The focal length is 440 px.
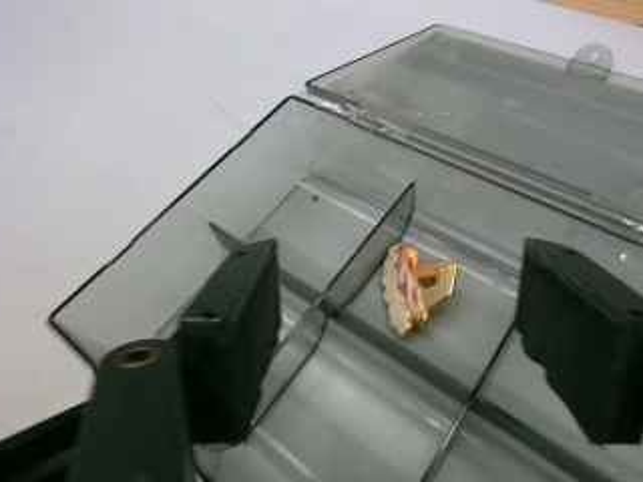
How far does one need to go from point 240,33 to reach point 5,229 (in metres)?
0.19

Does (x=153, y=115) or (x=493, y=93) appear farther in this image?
(x=153, y=115)

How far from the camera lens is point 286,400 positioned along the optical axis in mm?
159

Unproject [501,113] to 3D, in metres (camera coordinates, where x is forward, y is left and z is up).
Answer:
(0.210, -0.090, 0.064)

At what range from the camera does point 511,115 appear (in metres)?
0.21

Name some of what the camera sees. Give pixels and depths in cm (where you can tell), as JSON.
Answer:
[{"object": "smoky clear plastic box", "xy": [185, 242]}, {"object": "small gold-and-pink pin", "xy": [414, 288], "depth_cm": 16.2}]

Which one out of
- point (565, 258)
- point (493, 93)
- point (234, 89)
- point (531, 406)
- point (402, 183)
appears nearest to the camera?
point (565, 258)

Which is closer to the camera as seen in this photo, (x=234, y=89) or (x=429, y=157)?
(x=429, y=157)

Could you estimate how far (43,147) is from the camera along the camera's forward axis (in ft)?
0.90

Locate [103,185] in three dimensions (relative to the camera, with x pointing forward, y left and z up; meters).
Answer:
(0.246, 0.116, 0.030)

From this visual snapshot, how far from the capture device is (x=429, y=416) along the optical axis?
14.6 centimetres

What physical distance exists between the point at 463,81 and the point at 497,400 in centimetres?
16.5

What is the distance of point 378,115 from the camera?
167 millimetres

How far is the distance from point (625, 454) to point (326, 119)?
156 mm

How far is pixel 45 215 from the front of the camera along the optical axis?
24.1cm

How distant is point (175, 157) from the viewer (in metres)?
0.25

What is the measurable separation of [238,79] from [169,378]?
24.5 cm

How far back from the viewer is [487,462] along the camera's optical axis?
135 millimetres
